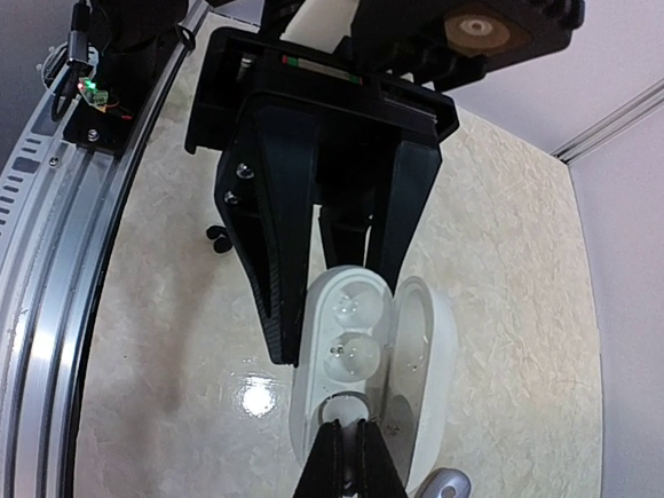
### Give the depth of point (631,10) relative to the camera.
38.4 centimeters

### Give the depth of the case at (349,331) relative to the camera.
10.5 centimeters

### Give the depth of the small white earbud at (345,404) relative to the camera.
9.8 centimeters

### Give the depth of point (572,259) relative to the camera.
57.8 centimeters

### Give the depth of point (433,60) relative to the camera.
8.8 centimeters

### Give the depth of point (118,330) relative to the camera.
28.8 centimeters

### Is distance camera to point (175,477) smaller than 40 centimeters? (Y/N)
Y

